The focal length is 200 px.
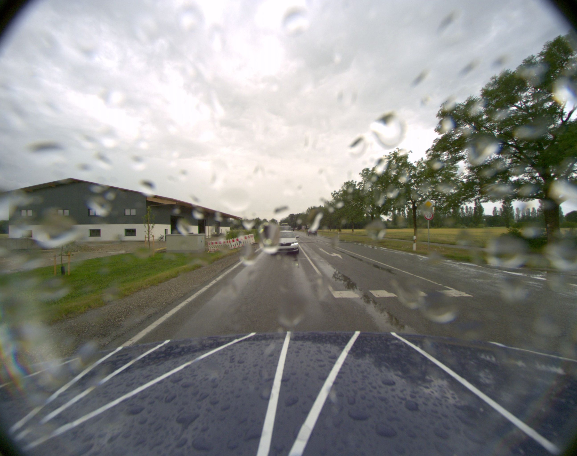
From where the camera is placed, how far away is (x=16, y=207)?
110 ft

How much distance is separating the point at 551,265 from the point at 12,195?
206 feet

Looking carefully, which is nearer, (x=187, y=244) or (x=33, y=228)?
(x=187, y=244)

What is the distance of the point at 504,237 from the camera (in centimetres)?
1507

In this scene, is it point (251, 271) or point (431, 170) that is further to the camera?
point (431, 170)

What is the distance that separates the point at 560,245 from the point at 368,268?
13839 mm

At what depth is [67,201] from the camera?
33953 millimetres

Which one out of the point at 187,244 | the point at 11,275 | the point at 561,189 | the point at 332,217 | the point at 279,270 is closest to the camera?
the point at 279,270

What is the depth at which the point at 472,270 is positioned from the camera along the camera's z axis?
803 centimetres

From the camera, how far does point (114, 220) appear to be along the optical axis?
34.3 meters

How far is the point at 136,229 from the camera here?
3434cm

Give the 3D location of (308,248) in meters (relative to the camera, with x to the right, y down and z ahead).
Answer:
(1.49, 1.43, 15.73)

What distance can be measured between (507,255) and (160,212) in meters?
46.1

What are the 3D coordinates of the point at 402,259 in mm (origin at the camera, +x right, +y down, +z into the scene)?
(5867, 1512, 10497)

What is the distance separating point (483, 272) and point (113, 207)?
46.0 meters

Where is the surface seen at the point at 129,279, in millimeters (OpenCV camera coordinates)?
(-7371, 2265, 9326)

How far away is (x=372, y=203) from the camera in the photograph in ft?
94.8

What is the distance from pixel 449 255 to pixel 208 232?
61.5 meters

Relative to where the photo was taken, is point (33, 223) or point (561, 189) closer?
point (561, 189)

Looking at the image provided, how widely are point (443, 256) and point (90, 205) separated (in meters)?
48.0

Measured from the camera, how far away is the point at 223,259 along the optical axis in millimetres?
12401

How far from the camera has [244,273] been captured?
307 inches

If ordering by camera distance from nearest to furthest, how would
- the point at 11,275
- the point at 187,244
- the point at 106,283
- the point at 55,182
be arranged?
1. the point at 106,283
2. the point at 11,275
3. the point at 187,244
4. the point at 55,182
